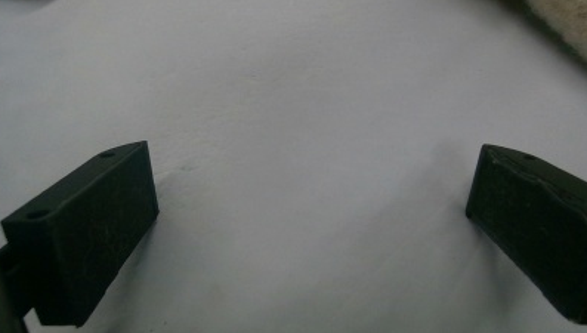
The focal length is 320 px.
Q: Tell me the distance from the viewpoint to the spot at pixel (299, 74). (Unit: centimeters)
A: Roughly 12.0 cm
Q: depth from camera for the spot at pixel (30, 314)
(Unit: centimeters)
A: Roughly 7.5 cm
Q: How far do you reckon the spot at pixel (518, 167) is from the spot at pixel (86, 64) (centimeters)?
A: Roughly 14.2 cm
Q: Which has the larger depth value, the spot at pixel (354, 173) or the spot at pixel (518, 167)?
A: The spot at pixel (354, 173)
Q: Please give distance of the spot at pixel (354, 173) from the spot at pixel (292, 246). (Unit: centimeters)
A: Roughly 3.1 cm
Q: Checking: how far is the spot at pixel (292, 246) from my camera right now (centimeters)?
A: Roughly 9.5 cm
Q: How far does the spot at pixel (86, 64) lie from the point of view of this shot (centimeters)?
A: Roughly 11.8 cm
Q: Need depth of the spot at pixel (360, 271) from the camera. (Unit: centimeters)
A: Roughly 9.2 cm
